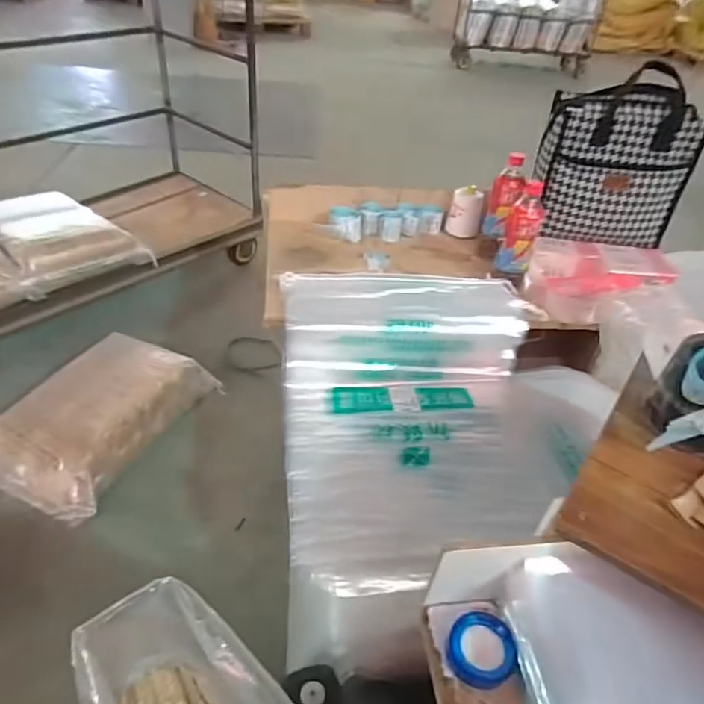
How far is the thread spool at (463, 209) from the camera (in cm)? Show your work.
Opposite edges: (469, 185), (460, 239)
Actual span: about 13.1 cm
Span in the image = sqrt((469 - 460)^2 + (239 - 185)^2) = 55 px
Focal length: about 530 px
Distance from the camera = focal length * actual span / span in the image = 530 * 13.1 / 55 = 126.2 cm
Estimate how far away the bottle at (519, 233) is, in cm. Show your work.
Opposite edges: (538, 180), (506, 275)
Actual span: about 19.5 cm
Span in the image = sqrt((538 - 506)^2 + (275 - 180)^2) = 100 px
Distance from the camera = focal length * actual span / span in the image = 530 * 19.5 / 100 = 103.3 cm
